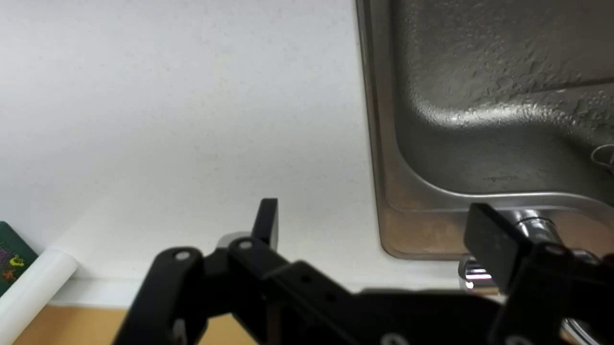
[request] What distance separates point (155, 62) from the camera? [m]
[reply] 0.375 m.
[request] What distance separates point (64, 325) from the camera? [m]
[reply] 0.610 m.
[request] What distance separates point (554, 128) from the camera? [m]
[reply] 0.451 m.
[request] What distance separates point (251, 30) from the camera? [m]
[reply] 0.339 m.
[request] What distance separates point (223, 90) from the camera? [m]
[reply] 0.382 m.
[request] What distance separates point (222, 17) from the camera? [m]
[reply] 0.336 m.
